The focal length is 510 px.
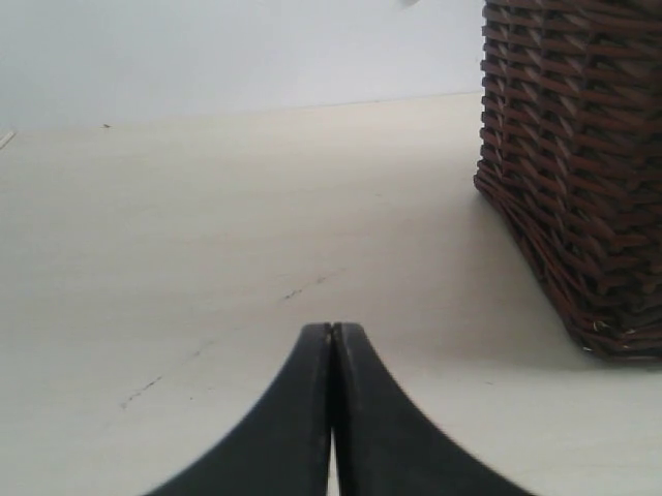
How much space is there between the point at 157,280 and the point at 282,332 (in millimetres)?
122

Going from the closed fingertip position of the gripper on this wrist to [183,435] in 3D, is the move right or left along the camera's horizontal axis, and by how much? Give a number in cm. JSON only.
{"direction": "left", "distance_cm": 8.5}

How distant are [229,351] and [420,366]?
0.415ft

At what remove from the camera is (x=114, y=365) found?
1.117ft

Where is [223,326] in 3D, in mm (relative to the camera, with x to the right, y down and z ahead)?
(-75, 72, 363)

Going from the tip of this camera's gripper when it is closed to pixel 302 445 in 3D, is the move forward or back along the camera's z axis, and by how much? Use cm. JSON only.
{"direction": "back", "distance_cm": 5.0}

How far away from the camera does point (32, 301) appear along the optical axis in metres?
0.40

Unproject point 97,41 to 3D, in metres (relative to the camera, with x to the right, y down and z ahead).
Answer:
(-0.275, -0.218, 0.612)

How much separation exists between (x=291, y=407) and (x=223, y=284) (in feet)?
1.08

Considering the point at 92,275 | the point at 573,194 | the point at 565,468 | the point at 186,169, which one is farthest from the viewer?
the point at 186,169

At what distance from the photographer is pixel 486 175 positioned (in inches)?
18.27

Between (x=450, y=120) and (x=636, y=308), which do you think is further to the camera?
(x=450, y=120)

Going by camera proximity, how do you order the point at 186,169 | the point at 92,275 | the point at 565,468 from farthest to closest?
the point at 186,169 → the point at 92,275 → the point at 565,468

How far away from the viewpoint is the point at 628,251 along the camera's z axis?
0.29m

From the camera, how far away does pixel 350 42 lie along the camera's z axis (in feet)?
2.08

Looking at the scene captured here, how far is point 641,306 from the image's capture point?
11.74 inches

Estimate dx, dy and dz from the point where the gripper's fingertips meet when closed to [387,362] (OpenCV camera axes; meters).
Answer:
(0.036, 0.056, 0.207)

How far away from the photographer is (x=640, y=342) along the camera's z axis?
311mm

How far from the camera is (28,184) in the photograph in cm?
55.5

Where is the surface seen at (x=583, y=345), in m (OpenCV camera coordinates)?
(0.162, 0.077, 0.326)

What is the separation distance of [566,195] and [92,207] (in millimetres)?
426

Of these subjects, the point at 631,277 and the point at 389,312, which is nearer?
the point at 631,277

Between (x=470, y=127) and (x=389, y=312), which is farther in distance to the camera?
(x=470, y=127)

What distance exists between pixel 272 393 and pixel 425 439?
0.03m

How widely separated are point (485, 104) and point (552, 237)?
0.444ft

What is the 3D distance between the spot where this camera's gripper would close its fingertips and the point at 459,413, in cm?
20.4

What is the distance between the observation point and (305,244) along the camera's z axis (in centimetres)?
43.4
